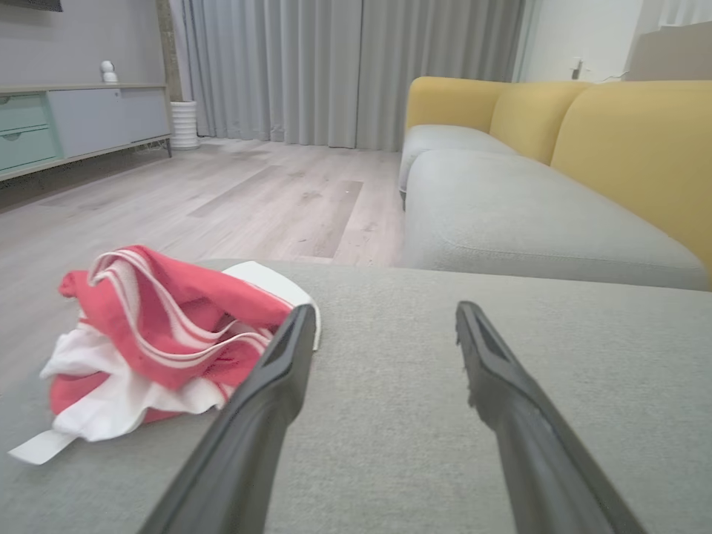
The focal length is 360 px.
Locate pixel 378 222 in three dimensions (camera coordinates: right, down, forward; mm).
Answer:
(110, -212, 1749)

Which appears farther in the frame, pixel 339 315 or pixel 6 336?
pixel 6 336

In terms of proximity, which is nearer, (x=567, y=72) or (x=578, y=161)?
(x=578, y=161)

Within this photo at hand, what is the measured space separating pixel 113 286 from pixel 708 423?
42.5cm

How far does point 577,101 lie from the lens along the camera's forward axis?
1391 millimetres

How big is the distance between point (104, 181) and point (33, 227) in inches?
29.39

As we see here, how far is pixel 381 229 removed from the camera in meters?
1.68

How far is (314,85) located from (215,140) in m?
1.13

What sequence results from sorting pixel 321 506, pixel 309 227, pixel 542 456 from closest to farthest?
pixel 542 456 → pixel 321 506 → pixel 309 227

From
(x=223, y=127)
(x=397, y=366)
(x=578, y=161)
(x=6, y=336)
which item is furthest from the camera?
(x=223, y=127)

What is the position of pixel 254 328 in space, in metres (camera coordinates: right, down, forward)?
(-0.076, 0.047, 0.276)

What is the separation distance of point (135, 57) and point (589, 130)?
10.541ft

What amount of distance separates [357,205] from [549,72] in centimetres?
172.1

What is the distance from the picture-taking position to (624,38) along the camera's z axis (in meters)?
1.58

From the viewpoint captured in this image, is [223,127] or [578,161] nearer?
[578,161]

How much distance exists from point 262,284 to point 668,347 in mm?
385

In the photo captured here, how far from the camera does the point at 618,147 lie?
106.2 cm

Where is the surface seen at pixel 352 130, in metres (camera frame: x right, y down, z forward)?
(-0.030, -1.387, 3.739)

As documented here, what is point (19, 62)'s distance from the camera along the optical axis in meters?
2.02

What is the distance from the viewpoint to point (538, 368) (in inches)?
11.30

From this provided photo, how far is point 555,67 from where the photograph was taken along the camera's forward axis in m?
2.33

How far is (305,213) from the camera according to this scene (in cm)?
181.3

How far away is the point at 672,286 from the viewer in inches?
24.66
